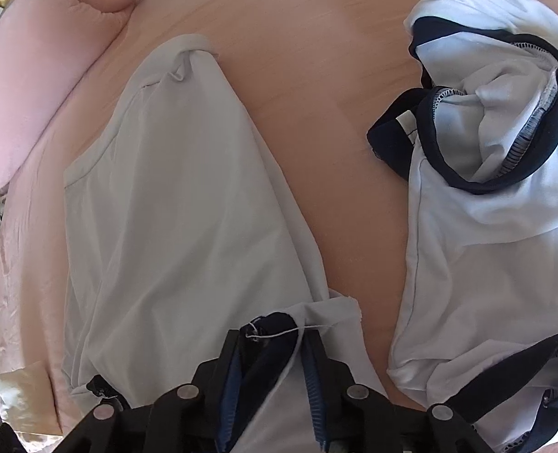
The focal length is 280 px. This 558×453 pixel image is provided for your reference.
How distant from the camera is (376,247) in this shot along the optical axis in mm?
143

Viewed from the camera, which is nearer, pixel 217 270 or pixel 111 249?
pixel 217 270

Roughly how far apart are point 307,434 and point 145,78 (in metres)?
0.32

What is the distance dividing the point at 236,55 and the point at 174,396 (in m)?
0.29

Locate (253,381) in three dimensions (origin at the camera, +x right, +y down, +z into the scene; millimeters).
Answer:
(-10, 61, 99)

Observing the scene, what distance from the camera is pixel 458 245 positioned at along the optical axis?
0.357 ft

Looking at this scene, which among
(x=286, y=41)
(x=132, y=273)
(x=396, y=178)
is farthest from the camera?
(x=286, y=41)

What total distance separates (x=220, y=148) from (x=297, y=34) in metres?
0.15

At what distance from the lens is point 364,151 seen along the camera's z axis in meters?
0.16

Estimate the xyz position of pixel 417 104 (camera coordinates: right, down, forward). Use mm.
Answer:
(72, -67, 127)

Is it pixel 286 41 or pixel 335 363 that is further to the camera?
pixel 286 41

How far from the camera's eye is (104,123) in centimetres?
35.5

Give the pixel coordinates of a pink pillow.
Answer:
(43, 66)

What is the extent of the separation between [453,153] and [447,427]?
10.9 cm

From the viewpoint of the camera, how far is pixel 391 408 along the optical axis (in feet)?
0.20

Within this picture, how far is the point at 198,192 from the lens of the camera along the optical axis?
175 mm

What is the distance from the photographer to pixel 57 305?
0.29 m

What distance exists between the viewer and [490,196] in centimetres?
9.3
